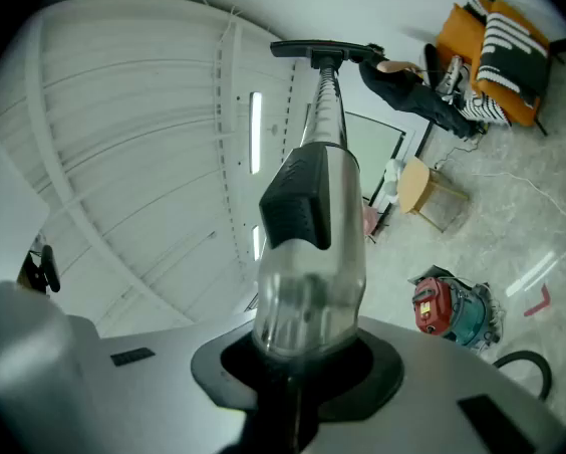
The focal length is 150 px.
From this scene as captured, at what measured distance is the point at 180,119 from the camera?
133.1cm

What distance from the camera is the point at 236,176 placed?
7.484ft

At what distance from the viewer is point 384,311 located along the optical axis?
1448 millimetres

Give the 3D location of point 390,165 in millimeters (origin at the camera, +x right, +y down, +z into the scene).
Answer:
(1965, -1175, 2324)

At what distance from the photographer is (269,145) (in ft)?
9.938

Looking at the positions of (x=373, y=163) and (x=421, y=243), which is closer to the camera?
(x=421, y=243)

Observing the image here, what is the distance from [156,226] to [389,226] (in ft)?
12.706

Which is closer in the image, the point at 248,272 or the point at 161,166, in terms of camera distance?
the point at 161,166

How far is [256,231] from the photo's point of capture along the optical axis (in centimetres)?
331.6

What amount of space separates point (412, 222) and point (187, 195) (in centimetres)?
314.9

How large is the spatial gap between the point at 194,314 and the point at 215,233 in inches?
75.21

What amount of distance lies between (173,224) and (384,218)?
4155mm

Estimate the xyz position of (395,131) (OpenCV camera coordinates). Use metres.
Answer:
(2.189, -1.955, 2.291)

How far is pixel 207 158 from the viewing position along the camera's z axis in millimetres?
1907

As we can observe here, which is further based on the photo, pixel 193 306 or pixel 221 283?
pixel 221 283

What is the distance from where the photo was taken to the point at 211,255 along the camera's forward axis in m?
2.788

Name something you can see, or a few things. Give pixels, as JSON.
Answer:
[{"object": "wand", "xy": [310, 270]}, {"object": "floor nozzle", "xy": [324, 51]}]

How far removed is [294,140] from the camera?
341.1 centimetres
